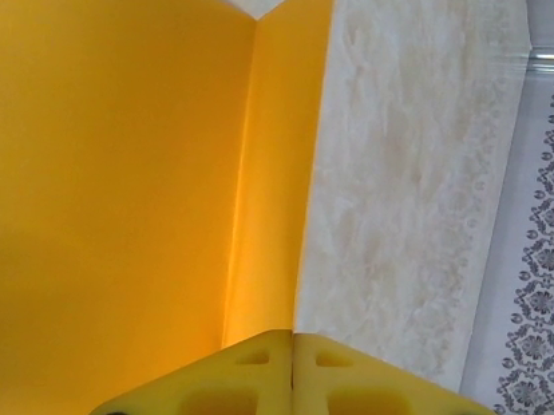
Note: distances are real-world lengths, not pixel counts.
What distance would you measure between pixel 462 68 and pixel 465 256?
0.725 ft

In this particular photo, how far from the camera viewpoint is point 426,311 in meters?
0.444

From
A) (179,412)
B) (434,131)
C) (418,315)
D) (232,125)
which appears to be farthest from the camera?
(418,315)

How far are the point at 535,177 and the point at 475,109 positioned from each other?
1.089 feet

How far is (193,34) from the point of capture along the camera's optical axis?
0.146 meters

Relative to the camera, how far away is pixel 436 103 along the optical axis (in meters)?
0.372

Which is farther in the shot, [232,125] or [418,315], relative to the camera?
[418,315]

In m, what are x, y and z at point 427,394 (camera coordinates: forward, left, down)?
(0.071, -0.020, 0.025)

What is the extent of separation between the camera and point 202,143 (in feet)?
0.520

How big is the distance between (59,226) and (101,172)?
1.6cm

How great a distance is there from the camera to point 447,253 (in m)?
0.482

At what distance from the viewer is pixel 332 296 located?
0.878 ft

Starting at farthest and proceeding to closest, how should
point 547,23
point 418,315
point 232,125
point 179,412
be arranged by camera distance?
point 547,23
point 418,315
point 232,125
point 179,412

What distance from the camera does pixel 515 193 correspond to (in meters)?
0.762

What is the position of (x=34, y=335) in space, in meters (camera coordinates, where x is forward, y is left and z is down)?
(0.122, 0.055, 0.029)

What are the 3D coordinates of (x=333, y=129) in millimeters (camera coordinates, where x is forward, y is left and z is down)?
(235, -26, -35)

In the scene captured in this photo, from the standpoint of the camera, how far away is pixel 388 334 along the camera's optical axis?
36.0 cm

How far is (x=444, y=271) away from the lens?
48.2 cm

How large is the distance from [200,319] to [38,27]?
4.00 inches

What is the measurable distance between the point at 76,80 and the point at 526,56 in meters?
0.747

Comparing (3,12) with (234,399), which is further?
(3,12)

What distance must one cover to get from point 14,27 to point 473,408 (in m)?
0.105

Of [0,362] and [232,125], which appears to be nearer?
[0,362]
